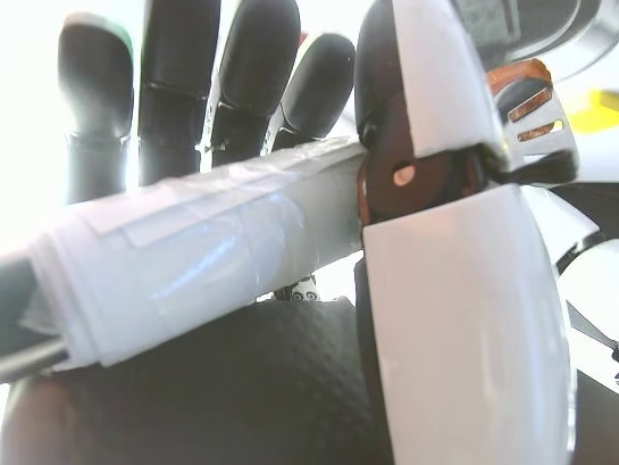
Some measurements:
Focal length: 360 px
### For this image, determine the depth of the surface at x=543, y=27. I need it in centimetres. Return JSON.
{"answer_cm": 23.5}

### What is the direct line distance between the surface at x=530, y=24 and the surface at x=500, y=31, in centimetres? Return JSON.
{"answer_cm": 1.8}

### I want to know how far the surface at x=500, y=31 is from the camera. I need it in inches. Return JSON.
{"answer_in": 9.7}

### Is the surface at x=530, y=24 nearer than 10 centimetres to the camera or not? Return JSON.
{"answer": false}

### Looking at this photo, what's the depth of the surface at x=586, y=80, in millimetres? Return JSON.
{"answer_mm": 299}

